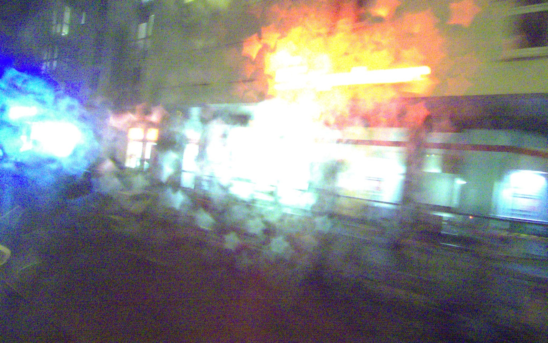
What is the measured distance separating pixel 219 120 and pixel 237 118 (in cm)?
94

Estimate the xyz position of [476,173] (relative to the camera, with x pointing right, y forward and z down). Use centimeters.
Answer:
(498, 696, -14)

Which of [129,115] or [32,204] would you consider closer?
[32,204]

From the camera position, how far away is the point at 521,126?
21.1 feet

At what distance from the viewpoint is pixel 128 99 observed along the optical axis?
53.4ft

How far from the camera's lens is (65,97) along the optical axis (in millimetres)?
22096

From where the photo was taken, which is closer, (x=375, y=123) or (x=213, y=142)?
(x=375, y=123)

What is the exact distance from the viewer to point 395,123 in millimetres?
7748

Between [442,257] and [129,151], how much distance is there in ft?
56.6

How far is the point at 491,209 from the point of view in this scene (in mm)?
6858

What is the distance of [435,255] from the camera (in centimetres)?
712

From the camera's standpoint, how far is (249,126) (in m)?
10.5

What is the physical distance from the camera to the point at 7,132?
106 feet

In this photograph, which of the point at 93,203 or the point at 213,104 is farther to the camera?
the point at 213,104

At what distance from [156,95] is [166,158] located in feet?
18.0

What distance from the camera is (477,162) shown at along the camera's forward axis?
7013 millimetres

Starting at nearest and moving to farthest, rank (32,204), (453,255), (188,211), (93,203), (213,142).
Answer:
(188,211) → (93,203) → (453,255) → (32,204) → (213,142)

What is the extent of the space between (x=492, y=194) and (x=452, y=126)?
6.06 feet

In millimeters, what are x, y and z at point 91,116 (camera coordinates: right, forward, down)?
(-11965, 18307, -3898)

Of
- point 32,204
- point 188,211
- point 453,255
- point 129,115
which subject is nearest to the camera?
point 188,211

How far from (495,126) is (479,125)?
0.32m

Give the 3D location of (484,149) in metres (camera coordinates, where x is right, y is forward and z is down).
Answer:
(5.06, 6.80, -0.68)

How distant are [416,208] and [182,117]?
9.76 m
